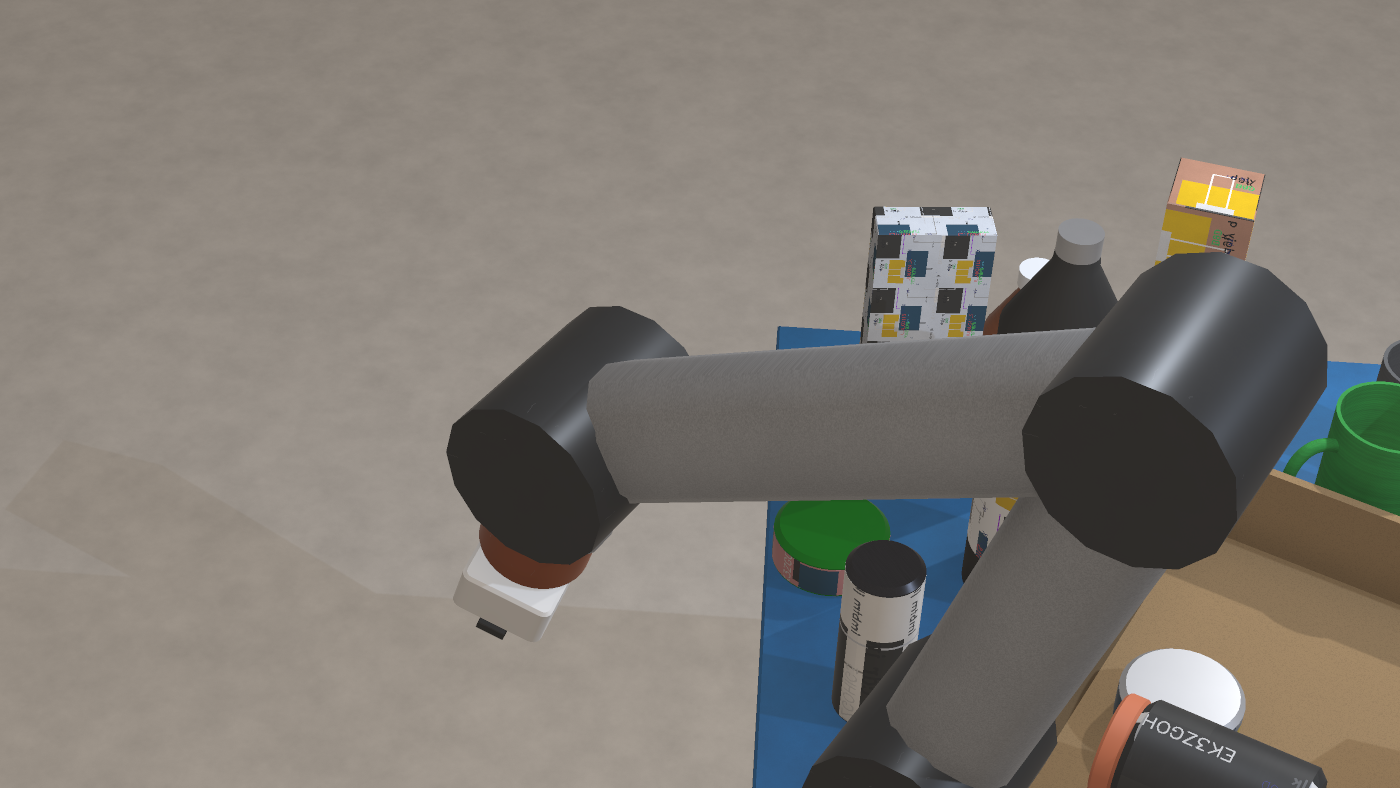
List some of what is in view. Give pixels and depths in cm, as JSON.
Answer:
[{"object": "box", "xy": [928, 273], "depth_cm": 172.7}]

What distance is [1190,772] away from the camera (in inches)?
55.63

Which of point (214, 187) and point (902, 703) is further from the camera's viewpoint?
point (214, 187)

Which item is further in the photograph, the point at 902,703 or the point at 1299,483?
the point at 1299,483

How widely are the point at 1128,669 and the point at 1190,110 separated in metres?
2.440

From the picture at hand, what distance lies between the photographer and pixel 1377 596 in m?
1.650

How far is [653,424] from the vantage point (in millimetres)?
1197

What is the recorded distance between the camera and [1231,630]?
5.306ft

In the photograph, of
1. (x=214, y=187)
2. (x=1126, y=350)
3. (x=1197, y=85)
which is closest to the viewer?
(x=1126, y=350)

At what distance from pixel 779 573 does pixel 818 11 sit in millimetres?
2524

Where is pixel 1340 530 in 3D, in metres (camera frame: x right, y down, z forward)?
(0.464, 0.099, 1.635)

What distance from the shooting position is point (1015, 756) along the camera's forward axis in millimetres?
1204

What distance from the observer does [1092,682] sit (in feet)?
5.161

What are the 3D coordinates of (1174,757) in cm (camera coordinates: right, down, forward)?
(29.8, 22.8, 141.9)

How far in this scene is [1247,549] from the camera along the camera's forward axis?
1684mm

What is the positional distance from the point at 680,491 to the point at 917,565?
0.307m

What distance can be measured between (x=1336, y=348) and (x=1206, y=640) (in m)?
1.826

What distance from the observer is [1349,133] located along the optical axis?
148.89 inches
